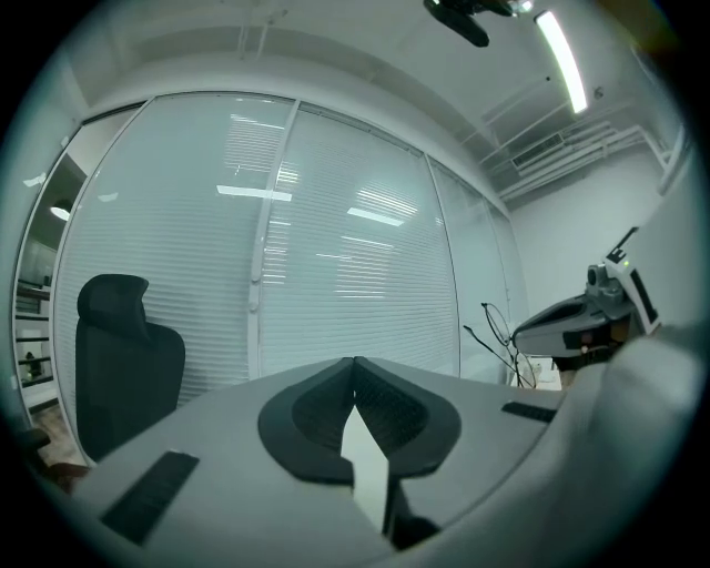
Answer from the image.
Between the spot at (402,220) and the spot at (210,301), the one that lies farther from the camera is the spot at (402,220).
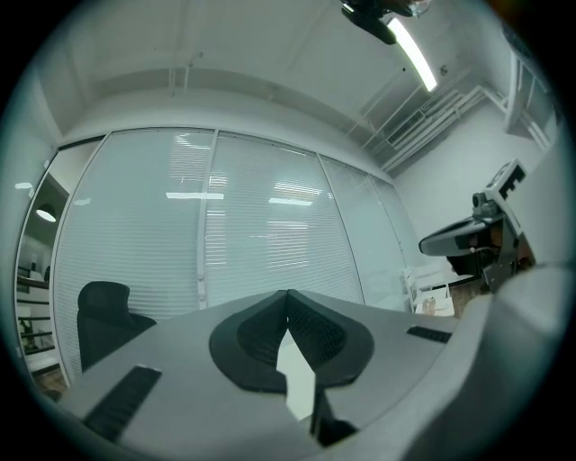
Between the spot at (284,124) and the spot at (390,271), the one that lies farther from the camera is the spot at (284,124).
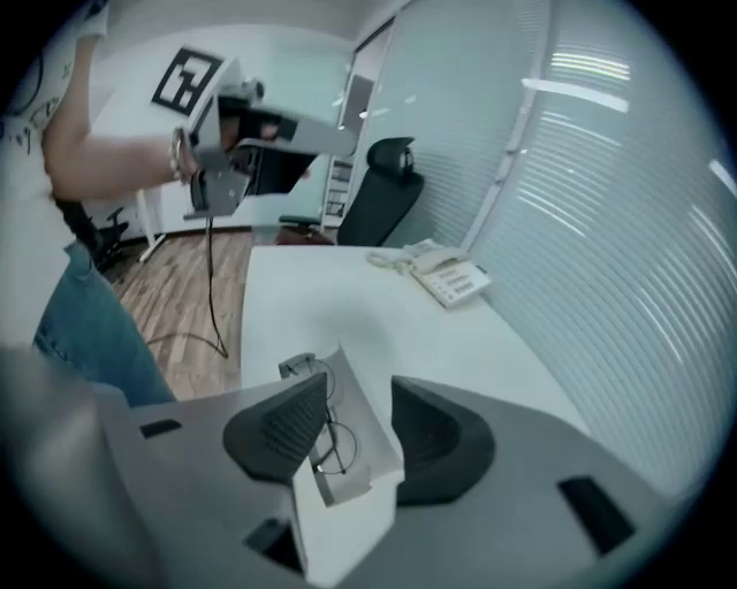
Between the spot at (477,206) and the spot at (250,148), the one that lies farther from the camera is the spot at (477,206).
